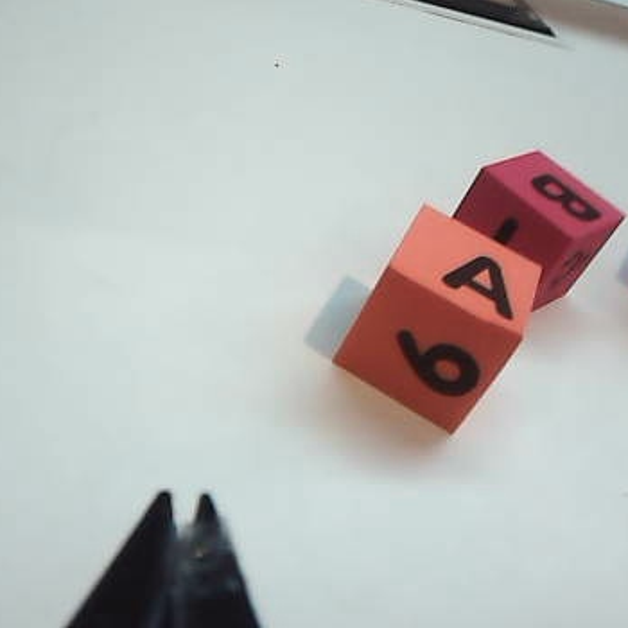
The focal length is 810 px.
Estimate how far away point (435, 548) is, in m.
0.257
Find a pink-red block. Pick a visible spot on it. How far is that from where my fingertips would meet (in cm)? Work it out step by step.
Where the fingertips would meet: at (181, 525), depth ≈ 9.5 cm
Pink-red block: at (523, 201), depth ≈ 34.9 cm
Forward = object depth - fingertip depth = 34.9 - 9.5 = 25.4 cm
Right of the fingertips ≈ 12.1 cm
Down from the fingertips ≈ -3.7 cm
Distance = √(forward² + right² + down²) = √(25.4² + 12.1² + (-3.7)²) = 28.4 cm
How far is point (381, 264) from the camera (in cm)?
36.4
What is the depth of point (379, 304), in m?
0.285
